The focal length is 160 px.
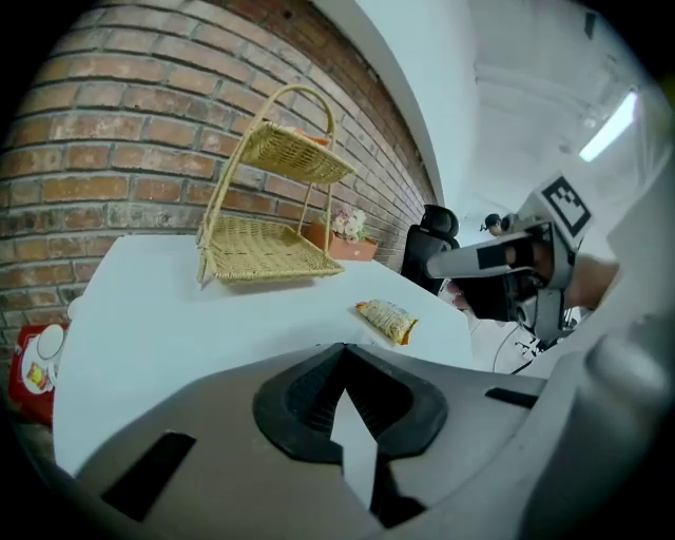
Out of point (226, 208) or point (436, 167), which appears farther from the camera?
point (436, 167)

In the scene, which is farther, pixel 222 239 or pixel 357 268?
pixel 357 268

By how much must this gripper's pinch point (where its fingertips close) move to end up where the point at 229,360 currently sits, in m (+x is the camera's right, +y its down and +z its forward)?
(-0.114, 0.035, 0.011)

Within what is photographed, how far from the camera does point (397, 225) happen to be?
1.140 metres

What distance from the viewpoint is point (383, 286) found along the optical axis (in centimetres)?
44.4

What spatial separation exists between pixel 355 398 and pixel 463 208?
3.263 meters

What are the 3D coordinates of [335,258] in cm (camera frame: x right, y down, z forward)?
(-1.5, -2.9, 50.9)

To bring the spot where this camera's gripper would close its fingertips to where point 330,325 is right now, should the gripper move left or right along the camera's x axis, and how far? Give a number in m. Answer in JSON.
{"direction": "left", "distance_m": 0.023}

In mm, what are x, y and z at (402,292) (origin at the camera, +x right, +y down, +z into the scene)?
(181, 73, 448)

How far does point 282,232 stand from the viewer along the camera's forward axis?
42.2 centimetres

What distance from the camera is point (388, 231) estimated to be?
1085 mm

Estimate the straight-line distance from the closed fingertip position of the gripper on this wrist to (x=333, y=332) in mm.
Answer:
110

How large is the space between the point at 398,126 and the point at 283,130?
0.791 metres

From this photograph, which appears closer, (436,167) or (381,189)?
(381,189)

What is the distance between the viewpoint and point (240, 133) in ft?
0.862

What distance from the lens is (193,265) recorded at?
0.704 feet

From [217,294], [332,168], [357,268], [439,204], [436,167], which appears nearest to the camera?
[217,294]

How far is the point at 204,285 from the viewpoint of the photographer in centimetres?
18.9

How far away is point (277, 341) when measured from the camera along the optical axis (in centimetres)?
16.6

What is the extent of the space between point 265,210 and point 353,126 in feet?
1.425

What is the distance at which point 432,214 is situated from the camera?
0.888m

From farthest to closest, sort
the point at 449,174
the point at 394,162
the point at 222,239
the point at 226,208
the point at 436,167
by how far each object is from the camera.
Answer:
the point at 449,174, the point at 436,167, the point at 394,162, the point at 226,208, the point at 222,239

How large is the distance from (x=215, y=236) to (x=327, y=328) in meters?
0.283

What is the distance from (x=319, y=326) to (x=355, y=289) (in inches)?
6.51

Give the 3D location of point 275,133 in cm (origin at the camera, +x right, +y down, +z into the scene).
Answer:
(-7.1, -14.8, 13.6)

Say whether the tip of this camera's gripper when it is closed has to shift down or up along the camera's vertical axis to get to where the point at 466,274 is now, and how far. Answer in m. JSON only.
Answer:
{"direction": "up", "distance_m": 0.047}

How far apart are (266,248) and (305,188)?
0.254 meters
